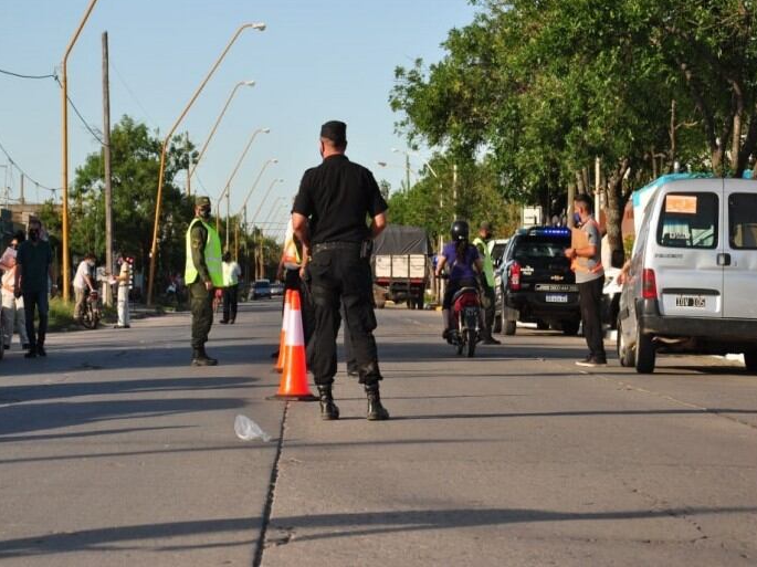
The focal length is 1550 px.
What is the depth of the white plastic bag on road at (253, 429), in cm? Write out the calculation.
Endpoints: (236, 415), (268, 441)
Real size: about 27.9 cm
Size in pixels = sqrt((268 - 236)^2 + (441 - 415)^2) = 41 px
Depth = focal length * real size / size in pixels = 1550 * 27.9 / 41 = 1054.8 cm
